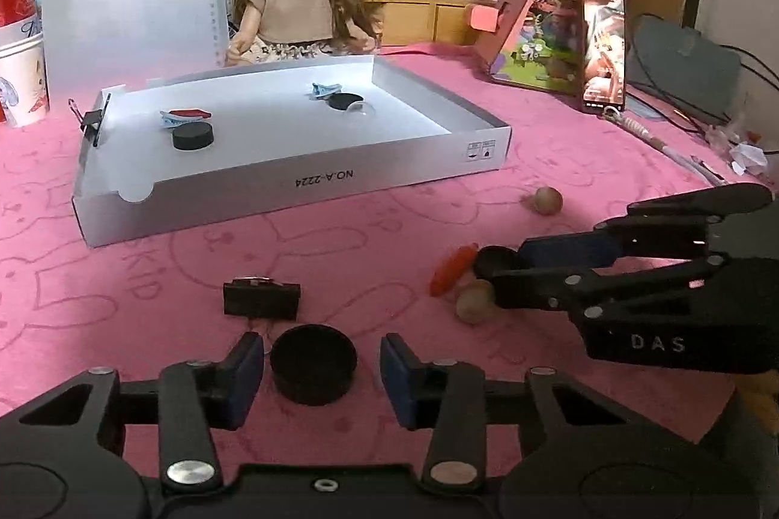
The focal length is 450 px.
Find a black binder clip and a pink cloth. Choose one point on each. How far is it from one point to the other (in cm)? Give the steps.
Black binder clip: pixel (261, 299), depth: about 19.9 cm
Pink cloth: pixel (28, 277), depth: about 21.6 cm
Gap across the image: about 14.1 cm
Depth gap = 21.6 - 19.9 = 1.7 cm
Total distance = sqrt(gap across the image^2 + depth gap^2) = sqrt(14.1^2 + 1.7^2) = 14.2 cm
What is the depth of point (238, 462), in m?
0.14
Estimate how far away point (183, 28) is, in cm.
46.6
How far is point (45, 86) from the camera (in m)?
0.43
